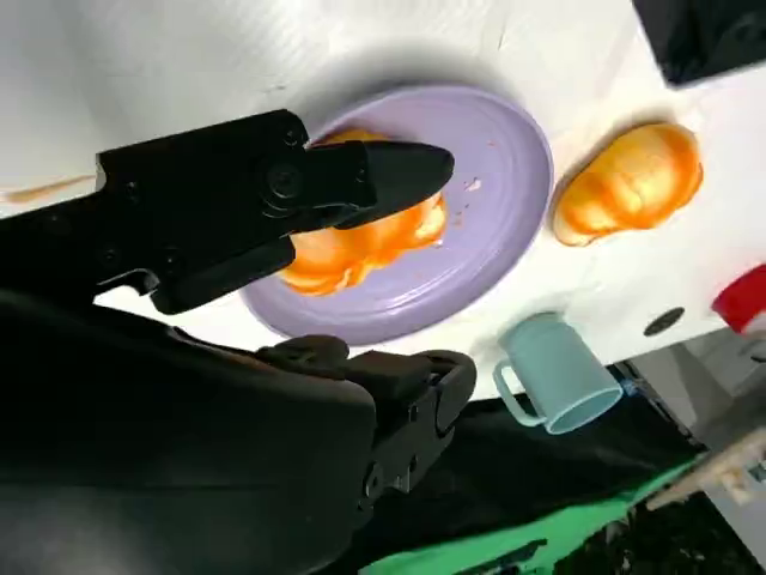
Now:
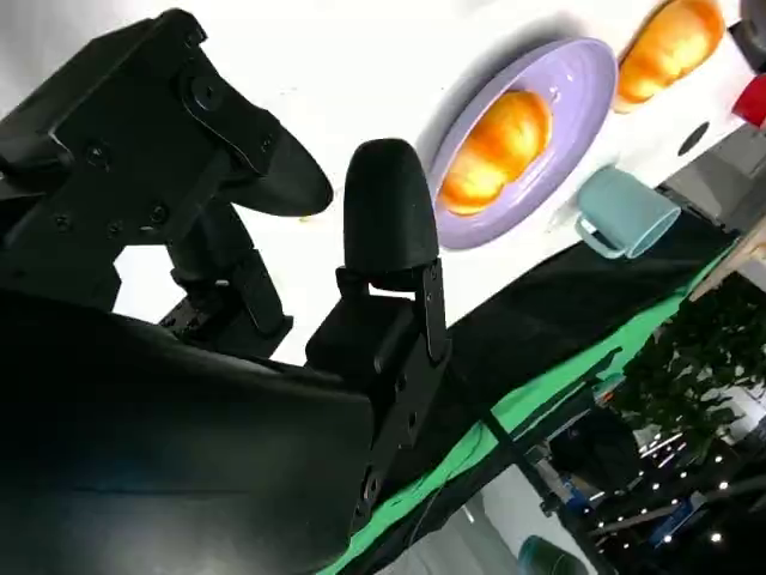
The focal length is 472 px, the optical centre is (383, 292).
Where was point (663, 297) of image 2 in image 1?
[605, 496]
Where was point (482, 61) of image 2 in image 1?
[350, 77]
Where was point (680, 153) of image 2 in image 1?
[646, 333]
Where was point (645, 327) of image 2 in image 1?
[581, 525]
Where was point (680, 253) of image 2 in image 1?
[631, 450]
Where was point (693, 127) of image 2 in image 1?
[664, 308]
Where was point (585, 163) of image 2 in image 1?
[520, 297]
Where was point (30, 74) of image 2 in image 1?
out of view
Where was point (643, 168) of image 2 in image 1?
[599, 333]
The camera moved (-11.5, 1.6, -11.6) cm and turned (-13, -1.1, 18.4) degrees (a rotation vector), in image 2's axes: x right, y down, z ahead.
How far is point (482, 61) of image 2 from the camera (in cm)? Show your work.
Same point in image 1: (350, 77)
Lens distortion: small
Without the rotation = (350, 77) rotated by (13, 1.1, -18.4) degrees = (261, -43)
Parallax in x = 261 - 482 = -221 px
Pixels from centre = 261 - 383 = -122 px
Depth = (focal length * move right - pixels from centre * move ahead) / parallax = (472 * (-11.5) - (-122) * (-11.6)) / (-221) = (-5428 - 1415.2) / (-221) = -6843.2 / (-221) = 31.0 cm
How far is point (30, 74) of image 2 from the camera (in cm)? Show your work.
Same point in image 1: out of view, so can't triangulate
Depth by eye: about 17.5 cm
